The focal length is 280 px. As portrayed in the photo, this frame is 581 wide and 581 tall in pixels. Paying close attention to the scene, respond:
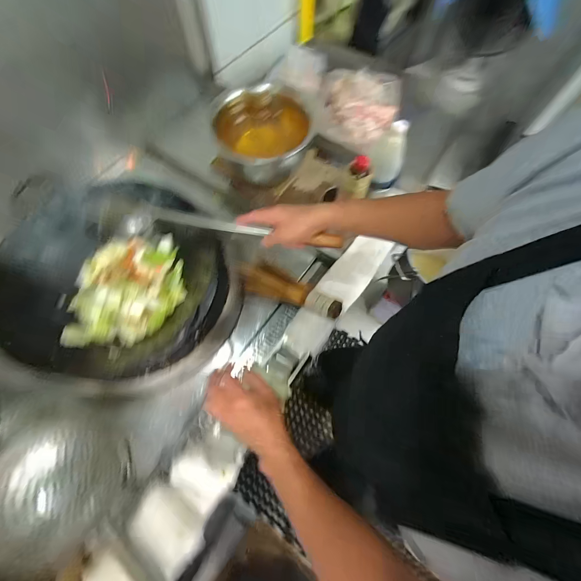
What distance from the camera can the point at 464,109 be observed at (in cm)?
135.2

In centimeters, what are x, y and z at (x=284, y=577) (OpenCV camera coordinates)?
(-2.0, 98.8, 94.8)

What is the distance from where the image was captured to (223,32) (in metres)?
1.069

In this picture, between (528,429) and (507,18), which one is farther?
(507,18)

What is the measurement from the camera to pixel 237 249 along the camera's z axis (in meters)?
0.762

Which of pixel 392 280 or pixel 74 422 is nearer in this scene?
pixel 74 422

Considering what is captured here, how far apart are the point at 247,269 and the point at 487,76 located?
5.233ft

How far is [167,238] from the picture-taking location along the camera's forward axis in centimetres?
66.0

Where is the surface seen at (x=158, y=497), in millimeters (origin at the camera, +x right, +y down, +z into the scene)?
(-242, 380, 506)

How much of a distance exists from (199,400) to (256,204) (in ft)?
1.875

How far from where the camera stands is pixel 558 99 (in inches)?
46.11

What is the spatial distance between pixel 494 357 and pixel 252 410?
307mm

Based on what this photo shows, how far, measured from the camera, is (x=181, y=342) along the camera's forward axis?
0.615 metres

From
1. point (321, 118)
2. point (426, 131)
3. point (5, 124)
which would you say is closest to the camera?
point (5, 124)

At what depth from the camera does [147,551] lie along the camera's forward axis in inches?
18.66

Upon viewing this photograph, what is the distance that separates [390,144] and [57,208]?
0.766 metres

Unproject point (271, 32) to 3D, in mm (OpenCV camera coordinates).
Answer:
(-74, -1006, 1073)

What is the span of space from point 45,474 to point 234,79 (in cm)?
150.8

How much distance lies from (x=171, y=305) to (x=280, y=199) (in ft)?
1.435

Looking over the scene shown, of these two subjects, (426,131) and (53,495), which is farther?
(426,131)

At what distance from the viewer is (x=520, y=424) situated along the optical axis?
0.171 metres

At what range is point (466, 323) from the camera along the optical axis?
233 millimetres

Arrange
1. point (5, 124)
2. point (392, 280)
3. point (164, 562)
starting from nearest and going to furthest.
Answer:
point (164, 562) < point (5, 124) < point (392, 280)
